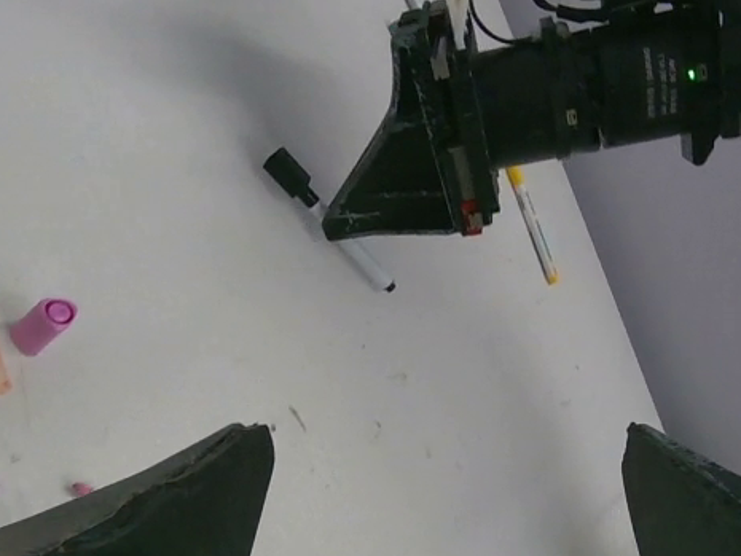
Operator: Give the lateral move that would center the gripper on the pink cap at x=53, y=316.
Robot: 13 centimeters left
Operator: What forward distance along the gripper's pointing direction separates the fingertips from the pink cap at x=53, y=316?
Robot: 7 centimeters
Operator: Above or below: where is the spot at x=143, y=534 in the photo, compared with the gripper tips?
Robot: below
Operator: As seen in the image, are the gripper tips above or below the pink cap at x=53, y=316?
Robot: below
